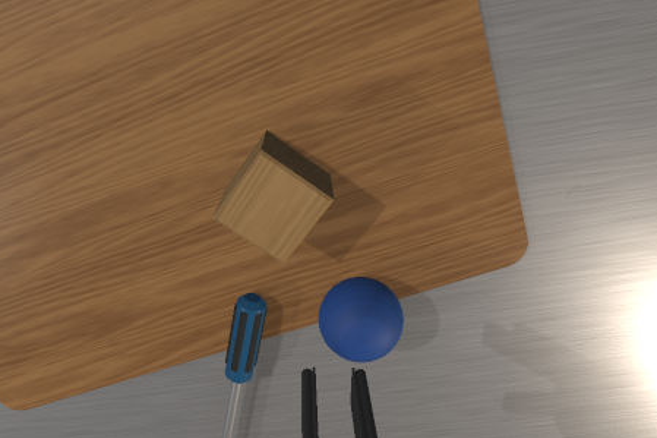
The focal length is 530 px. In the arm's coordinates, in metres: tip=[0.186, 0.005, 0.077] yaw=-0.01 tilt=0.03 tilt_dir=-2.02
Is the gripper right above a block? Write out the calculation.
Block: at (275, 198)
Where the gripper would land: (322, 232)
Offset right in the image ~ -0.020 m
Offset up in the image ~ 0.030 m
Image right, in the arm's axes = (cos(yaw), sin(yaw)) = (cos(-0.01), sin(-0.01)) = (1.000, -0.010)
Image up, in the arm's axes = (-sin(yaw), cos(yaw)) = (0.010, 1.000)
Move = offset right * image right + offset up * image up = -0.020 * (1.000, -0.010) + 0.030 * (0.010, 1.000) = (-0.020, 0.030) m
New position = tip + move = (0.186, 0.005) + (-0.020, 0.030) = (0.166, 0.035) m
Length of the move = sqrt((-0.020)**2 + 0.030**2) = 0.036 m
Lined up (within 0.02 m)? 0.036 >= 0.02, so no
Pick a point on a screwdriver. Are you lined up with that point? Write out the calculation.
Screwdriver: at (242, 355)
Where the gripper would land: (322, 232)
Offset right in the image ~ -0.039 m
Offset up in the image ~ -0.061 m
Image right, in the arm's axes = (cos(yaw), sin(yaw)) = (cos(-0.01), sin(-0.01)) = (1.000, -0.010)
Image up, in the arm's axes = (-sin(yaw), cos(yaw)) = (0.010, 1.000)
Move = offset right * image right + offset up * image up = -0.039 * (1.000, -0.010) + (-0.061) * (0.010, 1.000) = (-0.040, -0.061) m
New position = tip + move = (0.186, 0.005) + (-0.040, -0.061) = (0.146, -0.056) m
Length of the move = sqrt((-0.040)**2 + (-0.061)**2) = 0.073 m
Lined up (within 0.02 m)? 0.073 >= 0.02, so no
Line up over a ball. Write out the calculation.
Ball: at (360, 320)
Where the gripper would land: (322, 232)
Offset right in the image ~ 0.016 m
Offset up in the image ~ -0.026 m
Image right, in the arm's axes = (cos(yaw), sin(yaw)) = (cos(-0.01), sin(-0.01)) = (1.000, -0.010)
Image up, in the arm's axes = (-sin(yaw), cos(yaw)) = (0.010, 1.000)
Move = offset right * image right + offset up * image up = 0.016 * (1.000, -0.010) + (-0.026) * (0.010, 1.000) = (0.016, -0.026) m
New position = tip + move = (0.186, 0.005) + (0.016, -0.026) = (0.202, -0.021) m
Length of the move = sqrt(0.016**2 + (-0.026)**2) = 0.031 m
Lined up to begin with (within 0.02 m)? 0.031 >= 0.02, so no
